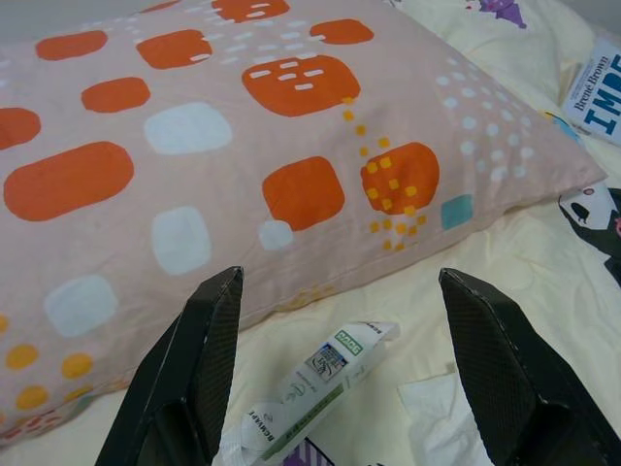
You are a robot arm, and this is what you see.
depth check: the surface at <519, 207> vs the surface at <297, 406>, which is farther
(a) the surface at <519, 207>
(b) the surface at <297, 406>
-> a
What is the distance between the camera and the surface at <561, 186>?
(a) 0.391m
(b) 0.197m
(c) 0.778m
-> a
how far is it the surface at <297, 406> to the surface at <251, 427>
(a) 0.008m
(b) 0.004m
(c) 0.034m
(d) 0.016m
-> c
Please tell me the depth of the small white packet located at <310, 373> as seen from the camera.
(a) 0.457m
(b) 0.289m
-> b
